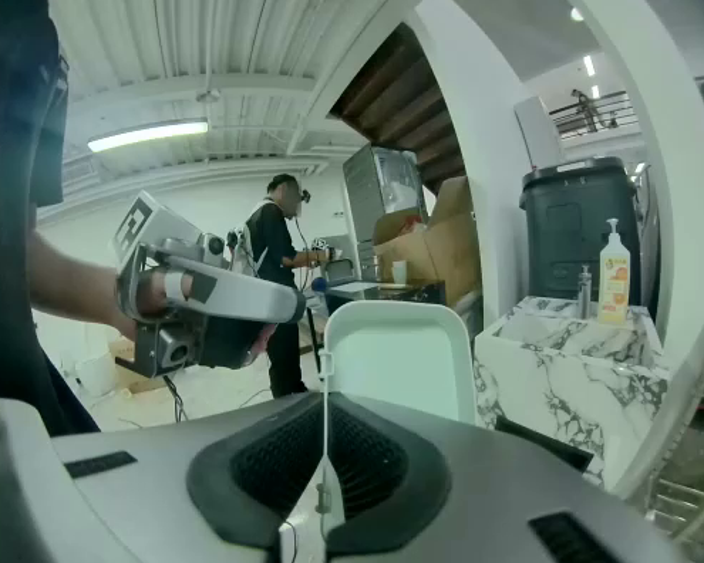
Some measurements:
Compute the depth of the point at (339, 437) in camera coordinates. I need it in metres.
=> around 0.09 m
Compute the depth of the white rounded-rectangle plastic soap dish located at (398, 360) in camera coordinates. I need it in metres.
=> around 0.13 m
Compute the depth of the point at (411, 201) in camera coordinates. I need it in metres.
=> around 1.93 m
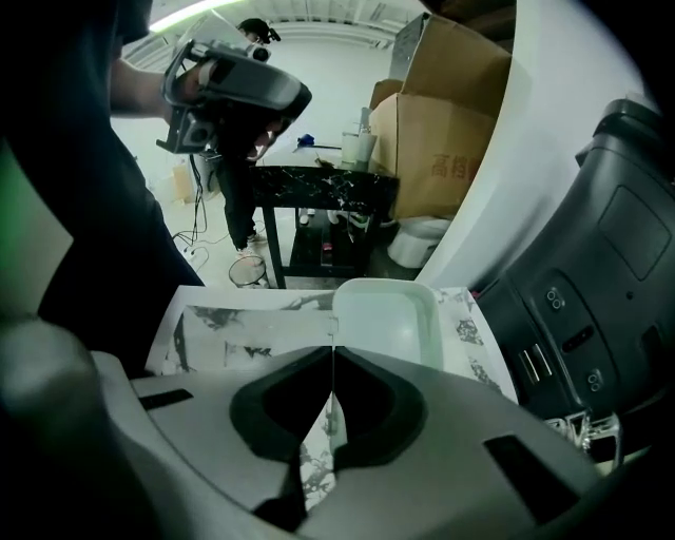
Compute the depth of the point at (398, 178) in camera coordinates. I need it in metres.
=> around 0.50 m
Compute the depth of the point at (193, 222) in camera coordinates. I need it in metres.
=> around 1.66 m
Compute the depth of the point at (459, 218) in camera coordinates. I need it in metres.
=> around 0.46 m
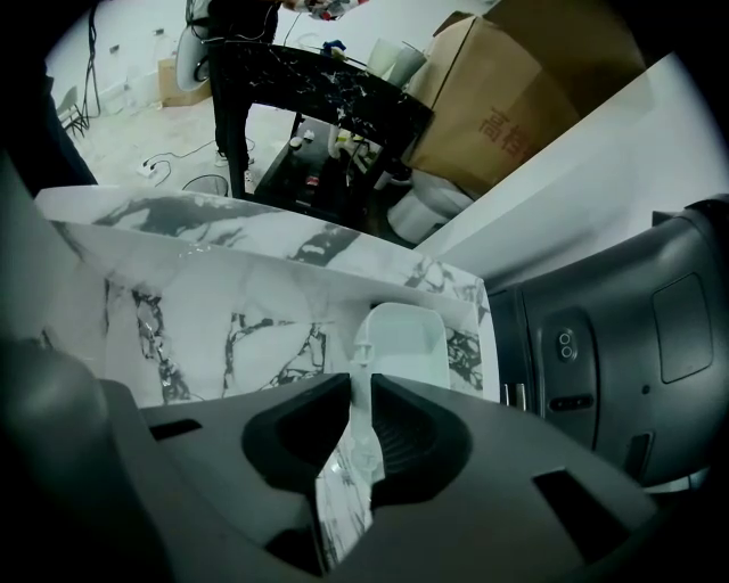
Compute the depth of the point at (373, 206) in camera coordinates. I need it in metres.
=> around 0.92 m
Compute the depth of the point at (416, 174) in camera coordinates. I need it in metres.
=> around 0.64 m
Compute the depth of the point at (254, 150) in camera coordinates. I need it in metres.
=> around 1.04 m
